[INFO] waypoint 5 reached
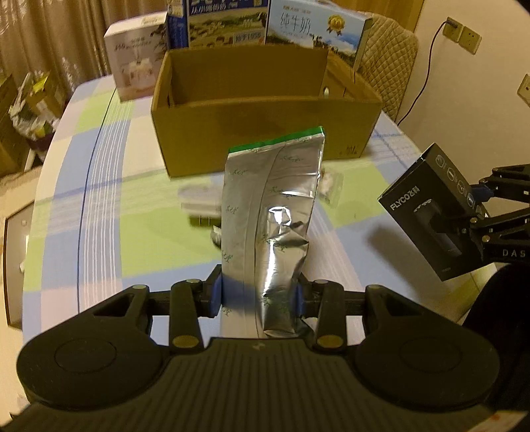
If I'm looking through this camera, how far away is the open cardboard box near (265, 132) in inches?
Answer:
12.8 inches
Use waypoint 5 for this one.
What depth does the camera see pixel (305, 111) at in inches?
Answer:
12.1 inches
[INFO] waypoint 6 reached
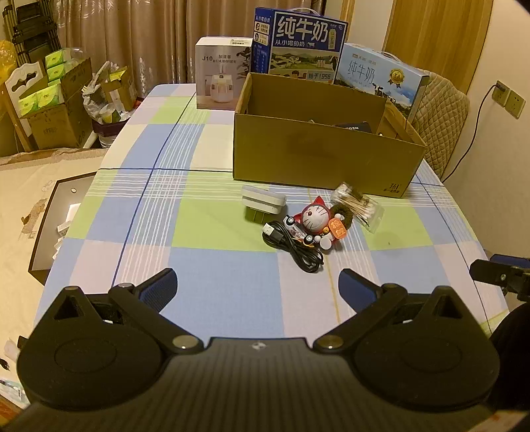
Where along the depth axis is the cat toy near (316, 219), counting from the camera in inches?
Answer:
13.1 inches
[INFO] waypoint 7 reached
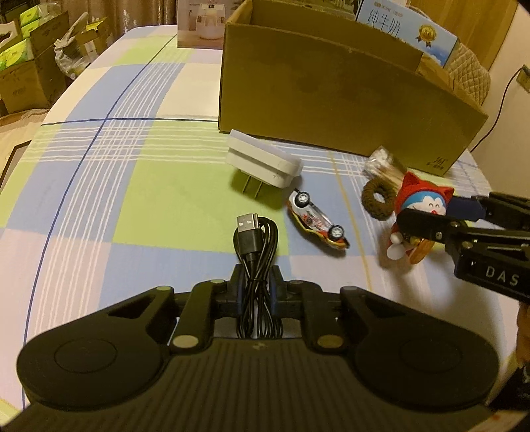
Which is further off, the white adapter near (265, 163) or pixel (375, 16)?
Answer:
Pixel (375, 16)
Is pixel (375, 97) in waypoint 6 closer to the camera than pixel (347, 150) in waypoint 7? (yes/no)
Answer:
No
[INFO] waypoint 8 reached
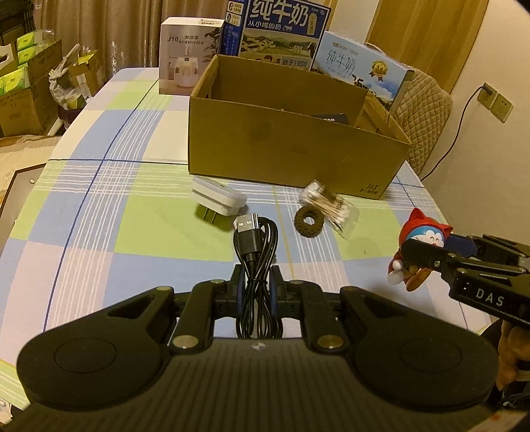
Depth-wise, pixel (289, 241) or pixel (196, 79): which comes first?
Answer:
Pixel (289, 241)
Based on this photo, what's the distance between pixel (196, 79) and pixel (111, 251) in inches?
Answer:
16.7 inches
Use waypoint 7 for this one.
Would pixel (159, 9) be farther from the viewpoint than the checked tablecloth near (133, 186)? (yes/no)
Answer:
Yes
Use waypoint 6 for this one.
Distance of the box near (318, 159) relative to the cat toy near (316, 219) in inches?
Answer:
4.2 inches
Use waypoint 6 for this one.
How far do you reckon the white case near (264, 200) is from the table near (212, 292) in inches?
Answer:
5.4 inches
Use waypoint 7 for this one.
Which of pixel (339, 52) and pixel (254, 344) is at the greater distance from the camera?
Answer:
Pixel (339, 52)
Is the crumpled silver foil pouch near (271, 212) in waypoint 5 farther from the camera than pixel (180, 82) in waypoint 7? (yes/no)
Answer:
No
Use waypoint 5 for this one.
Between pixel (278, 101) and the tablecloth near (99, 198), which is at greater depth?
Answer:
The tablecloth near (99, 198)
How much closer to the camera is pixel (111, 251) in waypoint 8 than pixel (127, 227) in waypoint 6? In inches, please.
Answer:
3.2 inches
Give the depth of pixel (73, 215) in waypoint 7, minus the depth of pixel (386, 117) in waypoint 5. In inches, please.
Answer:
-13.4 inches
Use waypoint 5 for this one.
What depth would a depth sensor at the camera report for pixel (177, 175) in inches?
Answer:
14.2 inches
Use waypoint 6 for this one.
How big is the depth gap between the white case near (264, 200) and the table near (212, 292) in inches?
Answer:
1.9 inches
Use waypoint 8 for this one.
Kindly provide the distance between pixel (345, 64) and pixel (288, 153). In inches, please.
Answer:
18.3 inches
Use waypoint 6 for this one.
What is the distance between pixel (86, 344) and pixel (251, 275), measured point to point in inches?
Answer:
10.5 inches
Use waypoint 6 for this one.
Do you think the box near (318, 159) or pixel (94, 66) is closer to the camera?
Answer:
The box near (318, 159)
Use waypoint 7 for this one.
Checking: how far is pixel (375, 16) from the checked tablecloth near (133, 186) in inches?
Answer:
26.3 inches
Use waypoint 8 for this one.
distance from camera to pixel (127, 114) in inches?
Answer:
17.3 inches
